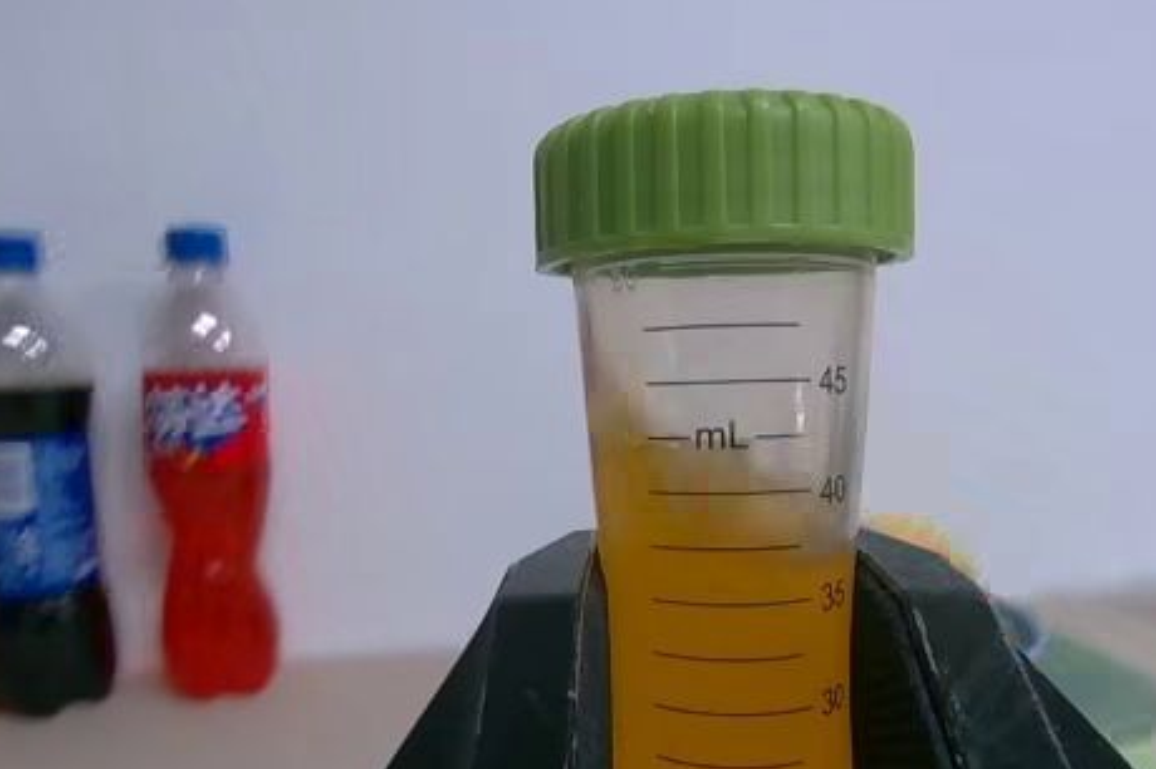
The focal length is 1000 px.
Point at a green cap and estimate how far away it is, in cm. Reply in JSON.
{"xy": [709, 169], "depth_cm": 7.6}
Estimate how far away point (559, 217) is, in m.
0.084
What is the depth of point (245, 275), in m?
0.540
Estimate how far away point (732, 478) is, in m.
0.083
